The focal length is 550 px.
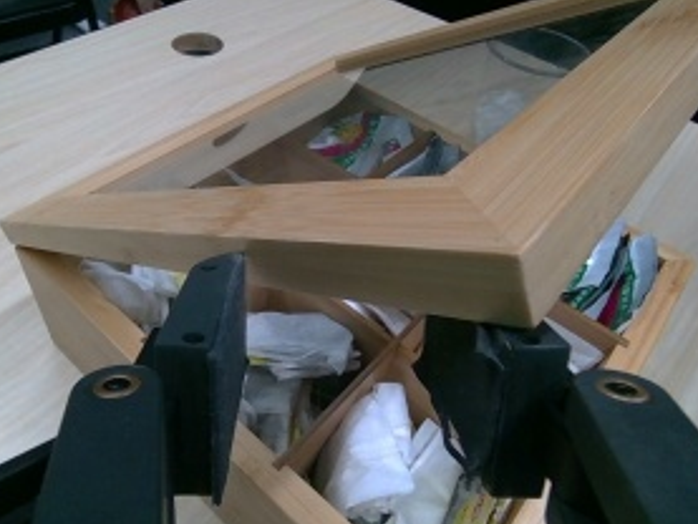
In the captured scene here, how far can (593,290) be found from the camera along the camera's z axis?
0.261 meters

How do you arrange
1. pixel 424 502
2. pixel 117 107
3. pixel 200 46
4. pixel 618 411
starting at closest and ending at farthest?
pixel 618 411, pixel 424 502, pixel 117 107, pixel 200 46

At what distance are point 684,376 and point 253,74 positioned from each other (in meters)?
0.401

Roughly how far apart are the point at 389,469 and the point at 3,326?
22.3 centimetres

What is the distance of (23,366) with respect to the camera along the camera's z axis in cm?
26.5

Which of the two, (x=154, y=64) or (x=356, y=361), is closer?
(x=356, y=361)

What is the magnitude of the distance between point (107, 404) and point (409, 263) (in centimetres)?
4.7

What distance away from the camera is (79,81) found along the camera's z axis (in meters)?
0.448

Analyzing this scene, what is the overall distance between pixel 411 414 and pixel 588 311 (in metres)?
0.095

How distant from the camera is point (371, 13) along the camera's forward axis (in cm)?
61.7

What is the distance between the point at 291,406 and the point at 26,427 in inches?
5.45

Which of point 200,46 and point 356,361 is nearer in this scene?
point 356,361

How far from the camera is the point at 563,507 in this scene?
2.95 inches

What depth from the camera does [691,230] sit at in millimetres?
428

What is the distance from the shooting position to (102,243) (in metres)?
0.179

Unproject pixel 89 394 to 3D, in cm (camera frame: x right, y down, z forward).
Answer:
(-3.2, 1.6, 6.4)

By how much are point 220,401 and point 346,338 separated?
0.144 metres

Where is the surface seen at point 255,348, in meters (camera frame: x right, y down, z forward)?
(-0.036, 0.034, 0.209)

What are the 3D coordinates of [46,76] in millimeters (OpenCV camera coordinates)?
(-260, -160, 447)

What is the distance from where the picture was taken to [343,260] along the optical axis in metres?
0.092

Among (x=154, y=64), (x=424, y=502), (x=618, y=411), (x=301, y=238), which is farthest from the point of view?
(x=154, y=64)

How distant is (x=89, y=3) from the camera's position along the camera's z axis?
1070mm

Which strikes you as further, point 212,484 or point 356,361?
point 356,361
